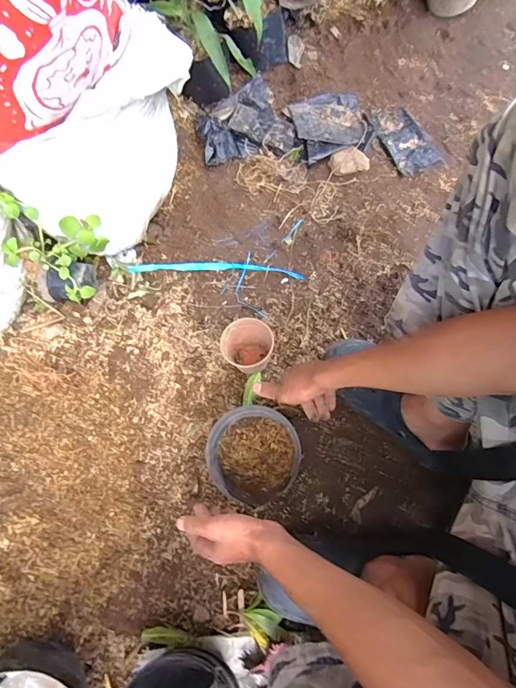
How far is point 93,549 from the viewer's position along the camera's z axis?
0.639 meters

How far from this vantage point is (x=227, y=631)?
60.8 centimetres

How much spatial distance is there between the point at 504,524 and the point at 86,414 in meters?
0.658

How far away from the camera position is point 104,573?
2.124 ft

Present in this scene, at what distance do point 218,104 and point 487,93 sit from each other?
0.666m

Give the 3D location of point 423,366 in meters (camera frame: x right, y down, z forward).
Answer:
(0.171, 0.024, 0.422)

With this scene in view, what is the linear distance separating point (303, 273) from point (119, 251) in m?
0.404

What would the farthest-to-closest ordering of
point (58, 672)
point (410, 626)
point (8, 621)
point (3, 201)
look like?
point (3, 201) > point (8, 621) > point (58, 672) > point (410, 626)

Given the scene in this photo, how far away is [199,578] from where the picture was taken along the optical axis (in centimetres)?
64.7

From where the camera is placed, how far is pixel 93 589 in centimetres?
63.6

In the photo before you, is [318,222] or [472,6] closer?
[318,222]

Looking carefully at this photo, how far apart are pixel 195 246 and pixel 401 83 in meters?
0.687

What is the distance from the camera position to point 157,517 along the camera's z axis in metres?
0.685

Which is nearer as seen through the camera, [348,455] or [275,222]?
[348,455]

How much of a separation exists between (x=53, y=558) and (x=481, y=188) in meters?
0.739

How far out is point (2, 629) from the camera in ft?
1.838

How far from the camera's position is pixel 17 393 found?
719 mm

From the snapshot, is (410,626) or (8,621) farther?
(8,621)

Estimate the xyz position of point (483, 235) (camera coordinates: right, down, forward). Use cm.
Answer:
(21.4, -10.4, 38.8)

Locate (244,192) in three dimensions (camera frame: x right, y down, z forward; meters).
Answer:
(-0.033, -0.365, 0.961)

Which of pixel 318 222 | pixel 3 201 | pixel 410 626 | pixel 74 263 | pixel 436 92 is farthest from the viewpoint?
pixel 436 92

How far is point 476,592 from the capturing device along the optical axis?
39.4 cm
